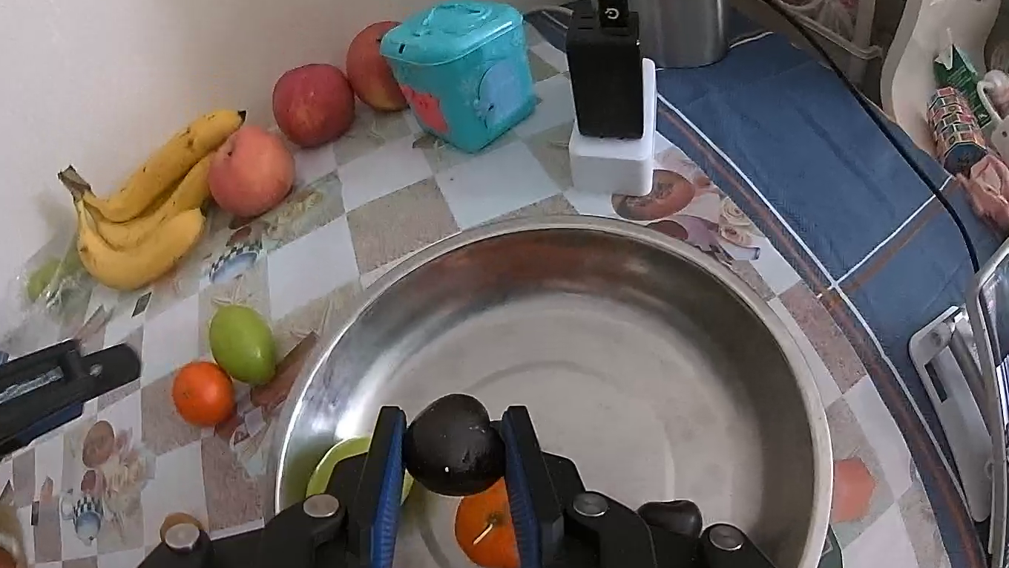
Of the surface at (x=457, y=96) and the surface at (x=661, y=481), the surface at (x=457, y=96) is higher.
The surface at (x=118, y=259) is 3 cm above the work surface.
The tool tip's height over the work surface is 8 cm.
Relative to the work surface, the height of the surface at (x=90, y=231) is 6 cm.
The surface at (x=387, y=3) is 7 cm above the work surface.
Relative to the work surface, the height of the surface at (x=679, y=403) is 0 cm.
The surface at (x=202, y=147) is 5 cm above the work surface.
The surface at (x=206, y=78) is 9 cm above the work surface.
